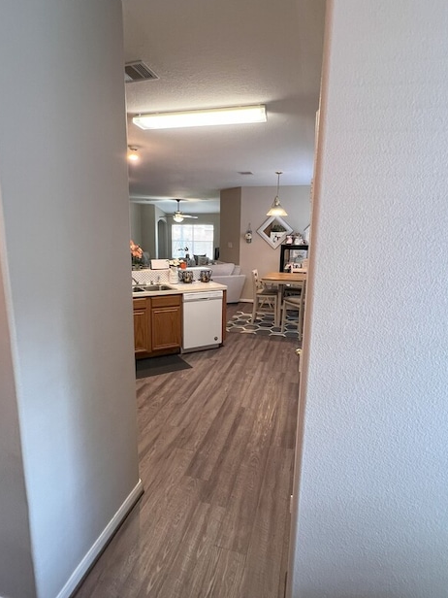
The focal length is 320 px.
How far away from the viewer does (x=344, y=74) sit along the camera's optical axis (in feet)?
2.23

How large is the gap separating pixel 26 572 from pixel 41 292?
42.5 inches

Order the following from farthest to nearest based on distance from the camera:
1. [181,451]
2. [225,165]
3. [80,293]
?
[225,165], [181,451], [80,293]

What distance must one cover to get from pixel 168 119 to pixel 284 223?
186 inches

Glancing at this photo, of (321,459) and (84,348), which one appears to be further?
(84,348)

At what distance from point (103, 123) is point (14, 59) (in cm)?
48

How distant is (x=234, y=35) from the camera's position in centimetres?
184

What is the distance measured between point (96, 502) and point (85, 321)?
90cm

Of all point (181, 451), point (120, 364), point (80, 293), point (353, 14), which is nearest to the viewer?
point (353, 14)

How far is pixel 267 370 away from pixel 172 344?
50.1 inches

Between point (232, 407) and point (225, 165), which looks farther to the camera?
point (225, 165)

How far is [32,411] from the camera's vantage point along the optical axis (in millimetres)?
1132

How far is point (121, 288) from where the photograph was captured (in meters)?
1.69

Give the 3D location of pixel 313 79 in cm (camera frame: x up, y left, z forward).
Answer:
(156, -63, 232)

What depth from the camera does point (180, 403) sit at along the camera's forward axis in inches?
120

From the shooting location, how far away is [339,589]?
89 centimetres

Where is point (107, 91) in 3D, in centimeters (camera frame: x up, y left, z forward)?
(95, 54, 147)

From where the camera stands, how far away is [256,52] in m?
2.01

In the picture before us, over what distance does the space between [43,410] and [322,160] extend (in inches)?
48.3

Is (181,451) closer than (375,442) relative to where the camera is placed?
No

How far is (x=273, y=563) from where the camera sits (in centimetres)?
159

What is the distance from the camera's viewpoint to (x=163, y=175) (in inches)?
235

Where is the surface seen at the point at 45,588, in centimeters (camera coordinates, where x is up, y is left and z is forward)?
(-113, 70, 125)
